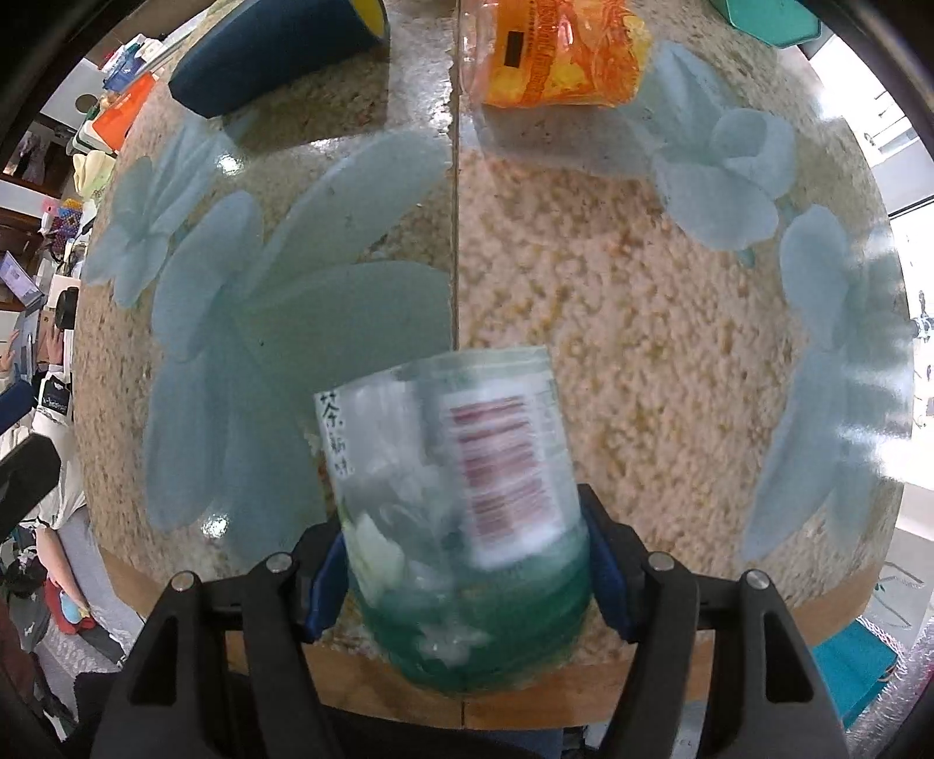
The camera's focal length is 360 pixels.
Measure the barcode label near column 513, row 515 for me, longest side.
1.3 in
